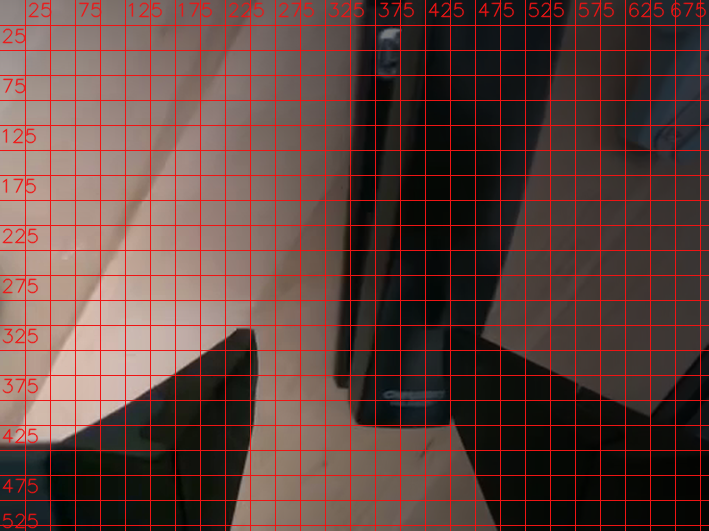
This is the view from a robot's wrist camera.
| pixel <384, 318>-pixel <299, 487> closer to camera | Pixel <384, 318> |
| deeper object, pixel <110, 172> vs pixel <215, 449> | Pixel <110, 172> |
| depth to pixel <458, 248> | 10.7 cm |
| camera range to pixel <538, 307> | 17.4 cm |
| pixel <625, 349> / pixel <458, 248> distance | 11.4 cm |
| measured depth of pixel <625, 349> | 18.4 cm |
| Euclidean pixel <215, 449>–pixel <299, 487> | 11.7 cm |
